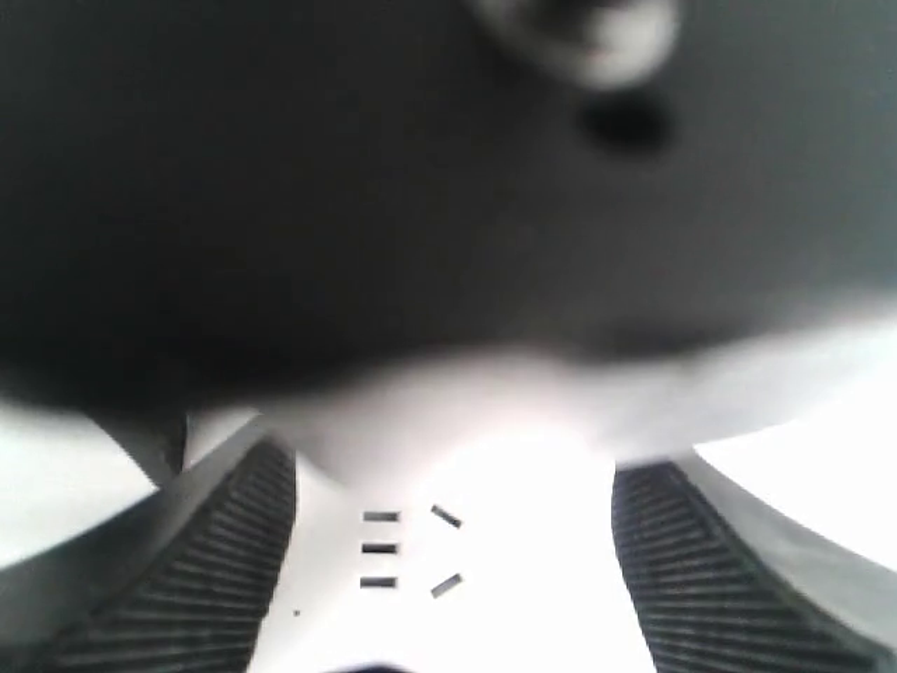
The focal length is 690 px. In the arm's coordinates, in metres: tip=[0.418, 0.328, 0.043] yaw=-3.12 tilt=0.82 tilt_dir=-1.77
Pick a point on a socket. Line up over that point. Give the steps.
Socket: pixel (405, 550)
Spot straight below the gripper: (415, 529)
Offset right in the picture ≈ -0.002 m
Offset up in the picture ≈ -0.004 m
Picture right, in the arm's axes = (cos(yaw), sin(yaw)) = (cos(-3.12), sin(-3.12)) = (-1.000, -0.022)
Picture up, in the arm's axes = (-sin(yaw), cos(yaw)) = (0.022, -1.000)
Move = offset right × picture right + offset up × picture up = -0.002 × (-1.000, -0.022) + (-0.004) × (0.022, -1.000) = (0.002, 0.004) m
Goal = tip + move = (0.418, 0.328) + (0.002, 0.004) = (0.420, 0.332) m
Length of the move = √(0.002² + 0.004²) = 0.004 m
Already lined up (within 0.02 m)? 0.004 < 0.02, so yes
